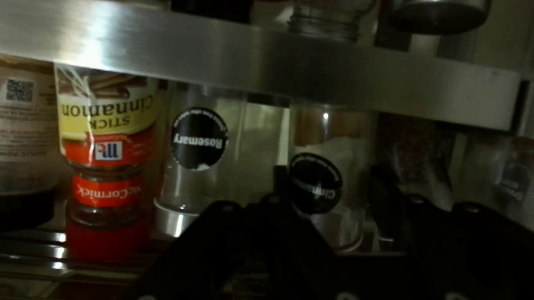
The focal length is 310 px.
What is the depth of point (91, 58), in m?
0.111
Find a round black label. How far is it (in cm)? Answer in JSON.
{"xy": [330, 175], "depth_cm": 14.4}
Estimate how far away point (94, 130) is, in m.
0.138
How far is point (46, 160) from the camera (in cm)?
16.4
